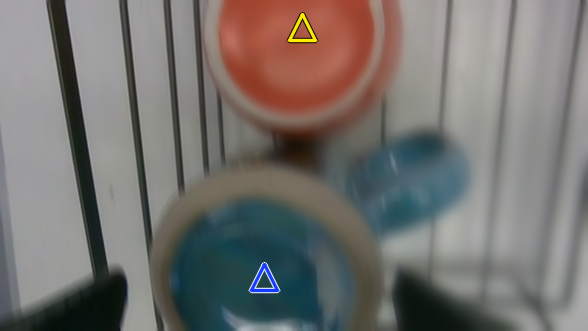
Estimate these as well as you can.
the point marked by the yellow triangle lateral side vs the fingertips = right
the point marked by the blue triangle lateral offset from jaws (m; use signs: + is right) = 0.003
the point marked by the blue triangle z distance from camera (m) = 0.154
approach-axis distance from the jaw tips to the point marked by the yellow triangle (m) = 0.058
